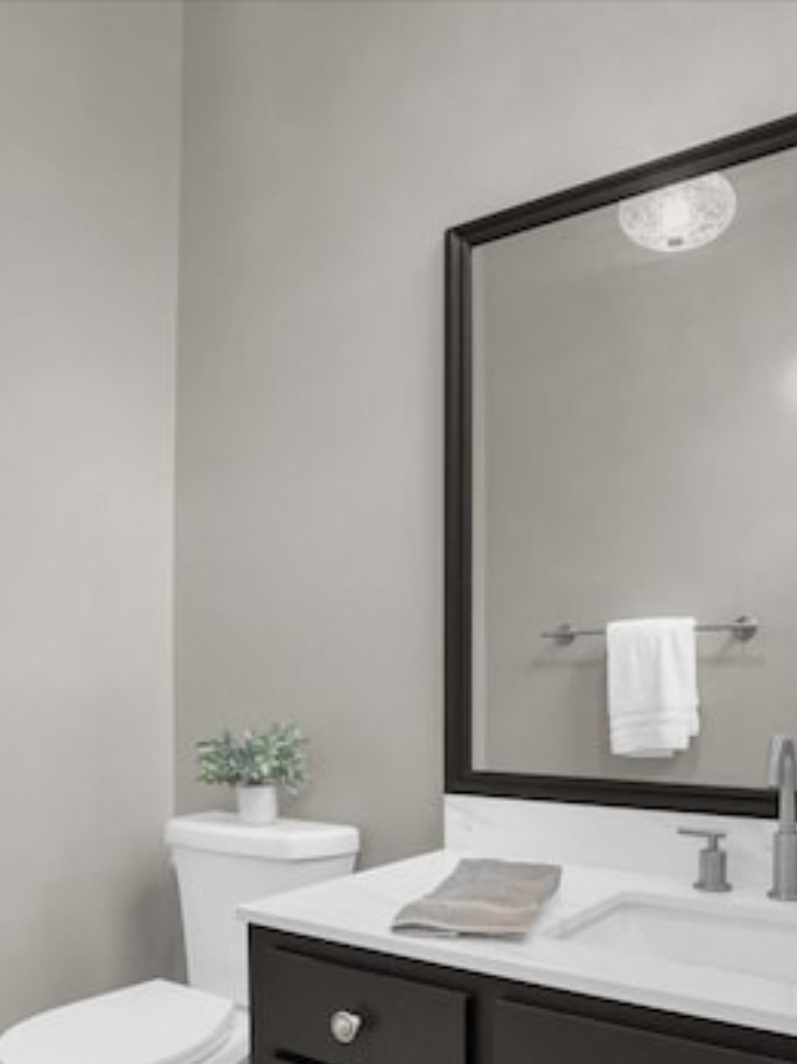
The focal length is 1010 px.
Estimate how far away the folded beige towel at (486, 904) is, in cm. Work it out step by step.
Endpoints: (391, 928), (560, 867)
True span ≈ 23.7 cm
Apparent span = √((560 - 391)² + (928 - 867)²) = 180 px
Distance = focal length · true span / apparent span = 1010 · 23.7 / 180 = 133.0 cm
